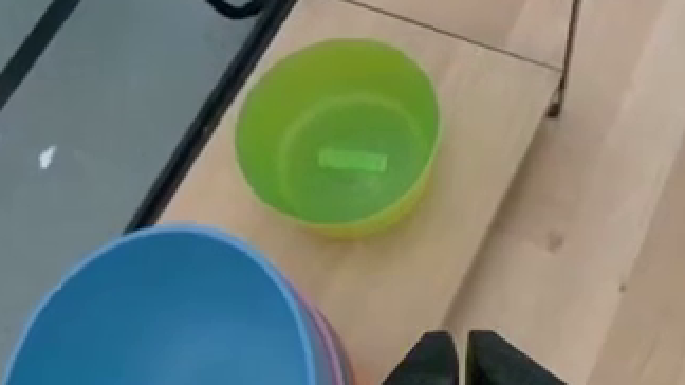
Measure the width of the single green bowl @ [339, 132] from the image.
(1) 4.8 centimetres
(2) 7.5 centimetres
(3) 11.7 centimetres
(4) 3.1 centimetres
3
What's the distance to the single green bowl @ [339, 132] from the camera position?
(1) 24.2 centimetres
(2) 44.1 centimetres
2
